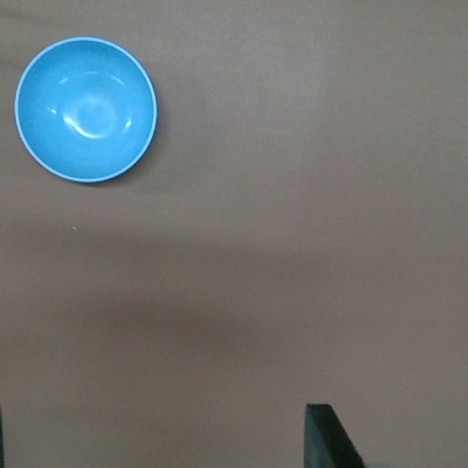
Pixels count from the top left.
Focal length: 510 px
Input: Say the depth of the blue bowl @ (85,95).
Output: Approximately 20.4 inches
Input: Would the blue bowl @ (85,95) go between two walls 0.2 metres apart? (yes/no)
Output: Yes
